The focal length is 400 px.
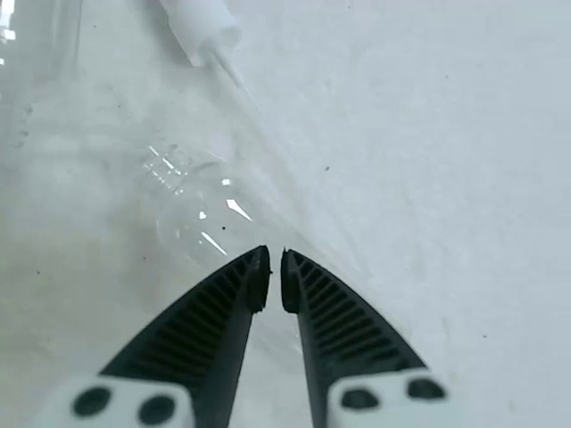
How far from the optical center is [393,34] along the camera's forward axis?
0.631 feet

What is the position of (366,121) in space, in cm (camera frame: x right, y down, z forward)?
(3.4, -4.4, 19.1)

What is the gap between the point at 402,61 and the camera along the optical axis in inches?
7.64

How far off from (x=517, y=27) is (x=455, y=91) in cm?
5.1

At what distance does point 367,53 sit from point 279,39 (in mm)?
42

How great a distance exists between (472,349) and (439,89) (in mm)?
133

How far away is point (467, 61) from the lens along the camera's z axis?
20.2cm

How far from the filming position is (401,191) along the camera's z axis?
0.197 metres

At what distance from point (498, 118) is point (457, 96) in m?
0.026

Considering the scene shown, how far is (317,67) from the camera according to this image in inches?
7.27

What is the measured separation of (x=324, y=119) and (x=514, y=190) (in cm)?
11.0

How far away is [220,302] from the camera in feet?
0.358

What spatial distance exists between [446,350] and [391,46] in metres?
0.153

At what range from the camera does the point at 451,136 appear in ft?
0.663

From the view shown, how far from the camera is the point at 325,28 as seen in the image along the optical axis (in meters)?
0.184

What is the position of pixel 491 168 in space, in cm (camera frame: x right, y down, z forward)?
(10.2, -2.3, 20.8)

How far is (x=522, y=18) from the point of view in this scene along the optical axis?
210 mm

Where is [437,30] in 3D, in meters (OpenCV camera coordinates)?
(0.070, -0.090, 0.198)
